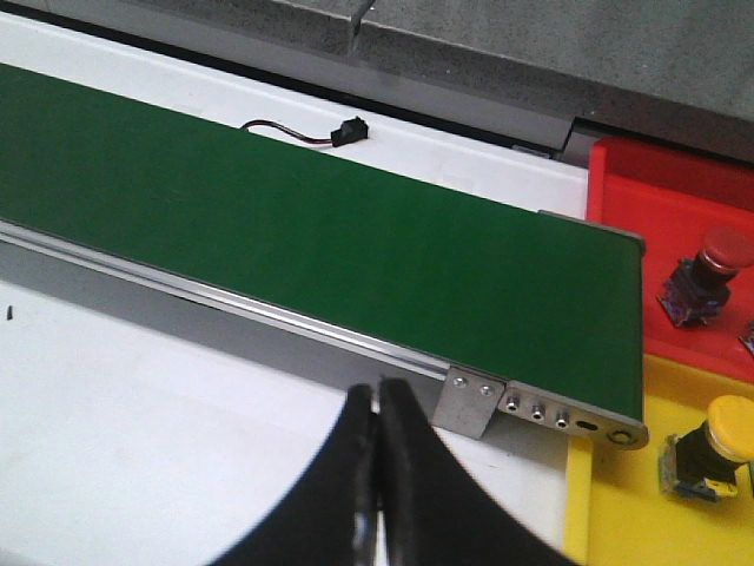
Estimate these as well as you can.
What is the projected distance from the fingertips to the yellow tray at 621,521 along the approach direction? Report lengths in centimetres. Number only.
18.0
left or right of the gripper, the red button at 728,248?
right
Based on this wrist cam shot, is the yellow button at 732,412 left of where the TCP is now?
No.
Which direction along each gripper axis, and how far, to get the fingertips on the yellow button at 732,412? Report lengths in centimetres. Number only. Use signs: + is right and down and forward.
19.4, 11.6, 17.9
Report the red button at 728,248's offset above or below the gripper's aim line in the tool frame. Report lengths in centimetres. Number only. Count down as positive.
5.9
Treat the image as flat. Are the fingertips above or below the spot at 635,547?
Above.
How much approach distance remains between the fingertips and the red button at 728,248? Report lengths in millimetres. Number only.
292
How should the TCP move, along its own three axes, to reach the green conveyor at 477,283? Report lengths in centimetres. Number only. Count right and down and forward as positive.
6.3, 7.0, 25.2
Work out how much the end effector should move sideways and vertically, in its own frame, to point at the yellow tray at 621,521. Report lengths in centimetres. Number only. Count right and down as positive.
14.5, 19.5
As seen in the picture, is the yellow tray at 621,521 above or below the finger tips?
Below.
